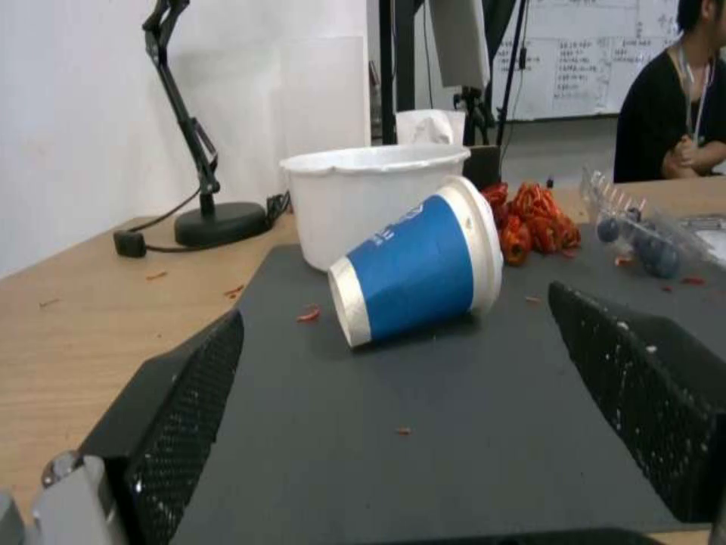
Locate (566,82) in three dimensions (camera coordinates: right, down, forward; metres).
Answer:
(1.334, -0.943, 2.379)

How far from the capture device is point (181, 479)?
0.08 meters

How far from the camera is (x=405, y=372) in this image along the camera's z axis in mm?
254

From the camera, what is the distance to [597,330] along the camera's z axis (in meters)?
0.10

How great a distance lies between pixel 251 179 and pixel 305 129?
14.5 cm

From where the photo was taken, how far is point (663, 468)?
0.08 meters

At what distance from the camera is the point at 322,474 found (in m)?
0.19

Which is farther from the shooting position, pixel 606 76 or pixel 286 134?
pixel 606 76

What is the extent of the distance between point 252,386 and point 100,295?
275mm

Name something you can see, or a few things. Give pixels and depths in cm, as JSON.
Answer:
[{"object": "cup", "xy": [417, 266], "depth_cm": 26.4}]

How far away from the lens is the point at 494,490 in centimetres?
17.2

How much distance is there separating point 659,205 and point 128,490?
76.1 centimetres

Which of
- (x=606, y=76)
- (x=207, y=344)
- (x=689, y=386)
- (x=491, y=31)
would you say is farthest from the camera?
(x=606, y=76)

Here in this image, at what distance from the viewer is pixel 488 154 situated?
646 mm

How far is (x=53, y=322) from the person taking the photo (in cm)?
36.5

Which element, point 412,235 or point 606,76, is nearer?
point 412,235

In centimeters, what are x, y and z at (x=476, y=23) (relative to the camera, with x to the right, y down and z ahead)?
(35.4, -57.7, 111.8)

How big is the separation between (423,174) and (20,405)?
13.57 inches
